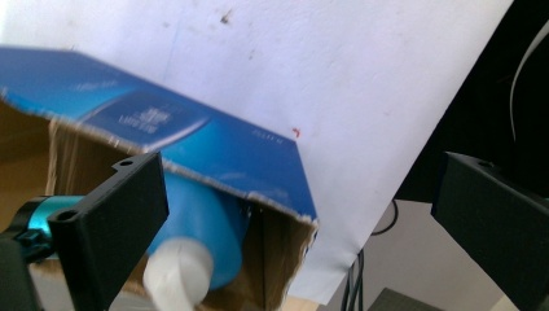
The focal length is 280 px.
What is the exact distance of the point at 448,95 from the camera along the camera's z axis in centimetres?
30.8

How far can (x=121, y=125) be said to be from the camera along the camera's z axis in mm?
164

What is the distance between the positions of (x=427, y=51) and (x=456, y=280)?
4.855ft

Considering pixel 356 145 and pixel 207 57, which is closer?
pixel 207 57

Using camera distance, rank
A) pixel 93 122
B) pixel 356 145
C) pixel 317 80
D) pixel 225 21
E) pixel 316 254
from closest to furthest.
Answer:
pixel 93 122 < pixel 225 21 < pixel 317 80 < pixel 356 145 < pixel 316 254

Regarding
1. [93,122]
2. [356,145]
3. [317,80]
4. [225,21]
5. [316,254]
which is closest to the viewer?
[93,122]

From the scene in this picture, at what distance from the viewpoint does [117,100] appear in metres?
0.20

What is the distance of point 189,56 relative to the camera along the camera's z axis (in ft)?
0.93

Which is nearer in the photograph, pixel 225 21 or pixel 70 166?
pixel 70 166

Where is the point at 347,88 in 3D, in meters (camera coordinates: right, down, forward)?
(0.078, -0.072, 0.302)

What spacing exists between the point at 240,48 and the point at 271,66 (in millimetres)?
36

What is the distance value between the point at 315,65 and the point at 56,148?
0.23 metres

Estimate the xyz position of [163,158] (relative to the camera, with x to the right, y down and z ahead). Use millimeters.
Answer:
(-59, 2, 150)

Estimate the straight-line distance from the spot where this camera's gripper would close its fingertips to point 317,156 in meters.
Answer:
0.22

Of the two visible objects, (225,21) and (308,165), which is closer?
(225,21)

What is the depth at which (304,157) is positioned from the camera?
1.069 feet

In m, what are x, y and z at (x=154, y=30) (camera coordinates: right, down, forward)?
(-0.118, -0.123, 0.275)

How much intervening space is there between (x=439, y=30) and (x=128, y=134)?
30.3cm

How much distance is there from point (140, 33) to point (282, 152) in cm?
18.4

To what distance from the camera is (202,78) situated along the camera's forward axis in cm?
29.2

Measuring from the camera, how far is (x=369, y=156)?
0.33 meters

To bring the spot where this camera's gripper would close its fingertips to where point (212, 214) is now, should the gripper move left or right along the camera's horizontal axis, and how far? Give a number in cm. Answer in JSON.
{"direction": "left", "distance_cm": 4.6}

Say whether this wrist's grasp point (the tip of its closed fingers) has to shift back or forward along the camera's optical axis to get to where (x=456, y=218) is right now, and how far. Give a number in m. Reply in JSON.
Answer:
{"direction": "back", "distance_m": 0.026}

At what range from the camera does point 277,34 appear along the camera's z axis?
0.920 ft

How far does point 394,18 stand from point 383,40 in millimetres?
22

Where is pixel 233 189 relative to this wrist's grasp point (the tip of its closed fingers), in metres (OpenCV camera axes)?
(-0.032, 0.011, 0.041)

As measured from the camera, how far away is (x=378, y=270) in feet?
4.33
